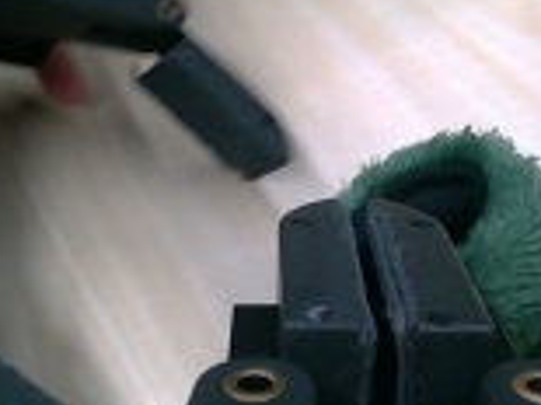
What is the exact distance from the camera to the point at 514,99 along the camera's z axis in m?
0.217

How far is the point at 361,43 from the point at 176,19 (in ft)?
0.240

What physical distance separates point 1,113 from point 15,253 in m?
0.054

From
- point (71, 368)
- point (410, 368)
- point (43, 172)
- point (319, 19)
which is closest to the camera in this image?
point (410, 368)

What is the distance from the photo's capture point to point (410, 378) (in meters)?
0.075

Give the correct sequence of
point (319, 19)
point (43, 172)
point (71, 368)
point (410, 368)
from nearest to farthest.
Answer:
1. point (410, 368)
2. point (71, 368)
3. point (43, 172)
4. point (319, 19)

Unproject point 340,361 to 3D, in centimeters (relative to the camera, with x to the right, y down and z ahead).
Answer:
(0.7, 1.6, 7.6)

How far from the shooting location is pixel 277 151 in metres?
0.192

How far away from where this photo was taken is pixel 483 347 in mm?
75

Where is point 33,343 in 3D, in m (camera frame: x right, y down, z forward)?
(-0.059, 0.035, 0.189)

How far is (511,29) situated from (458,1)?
0.020 m

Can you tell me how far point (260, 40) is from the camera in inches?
9.58

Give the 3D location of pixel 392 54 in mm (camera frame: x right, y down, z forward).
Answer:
(38, -46, 233)

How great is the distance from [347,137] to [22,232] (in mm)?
94

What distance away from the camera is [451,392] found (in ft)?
0.246

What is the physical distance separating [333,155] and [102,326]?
7.8 centimetres

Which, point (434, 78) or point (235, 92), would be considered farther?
point (434, 78)

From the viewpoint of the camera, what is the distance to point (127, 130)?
0.228 m

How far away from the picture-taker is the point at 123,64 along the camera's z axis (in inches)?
9.59

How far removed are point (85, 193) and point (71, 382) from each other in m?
0.056

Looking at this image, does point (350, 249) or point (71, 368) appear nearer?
point (350, 249)

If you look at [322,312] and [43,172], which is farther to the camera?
[43,172]

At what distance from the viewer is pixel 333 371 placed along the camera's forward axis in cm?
7.6
